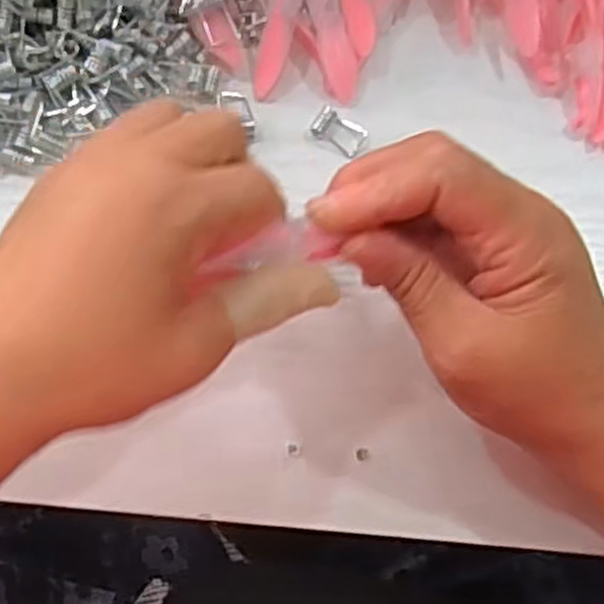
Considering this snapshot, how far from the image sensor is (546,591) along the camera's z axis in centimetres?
44.9

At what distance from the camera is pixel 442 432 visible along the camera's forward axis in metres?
0.312

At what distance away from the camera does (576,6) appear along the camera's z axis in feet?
1.182

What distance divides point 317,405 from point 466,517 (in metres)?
0.070

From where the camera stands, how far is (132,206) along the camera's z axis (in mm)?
214

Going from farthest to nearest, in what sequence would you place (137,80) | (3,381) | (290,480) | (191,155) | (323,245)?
(137,80), (290,480), (323,245), (191,155), (3,381)

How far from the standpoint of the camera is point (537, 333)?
242 mm

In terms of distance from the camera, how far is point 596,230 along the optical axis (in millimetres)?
348

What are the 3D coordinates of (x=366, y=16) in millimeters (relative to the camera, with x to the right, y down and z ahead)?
(29, -129, 349)

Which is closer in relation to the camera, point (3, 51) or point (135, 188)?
point (135, 188)

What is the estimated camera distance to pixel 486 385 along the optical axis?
246mm

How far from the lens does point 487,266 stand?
243 mm

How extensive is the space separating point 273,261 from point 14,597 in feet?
0.922

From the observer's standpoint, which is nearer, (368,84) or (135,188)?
(135,188)

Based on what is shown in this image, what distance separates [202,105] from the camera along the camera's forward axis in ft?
1.135

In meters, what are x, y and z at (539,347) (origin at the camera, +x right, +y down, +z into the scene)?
(0.072, 0.014, 0.242)

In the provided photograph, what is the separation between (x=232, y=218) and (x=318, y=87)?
0.477 ft

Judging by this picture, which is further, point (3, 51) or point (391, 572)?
point (391, 572)

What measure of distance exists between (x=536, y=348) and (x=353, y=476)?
0.096 meters

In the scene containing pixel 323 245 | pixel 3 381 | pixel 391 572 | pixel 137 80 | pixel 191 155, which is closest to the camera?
pixel 3 381

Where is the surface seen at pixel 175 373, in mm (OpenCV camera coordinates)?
(-37, 21, 226)

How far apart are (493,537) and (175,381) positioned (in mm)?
149
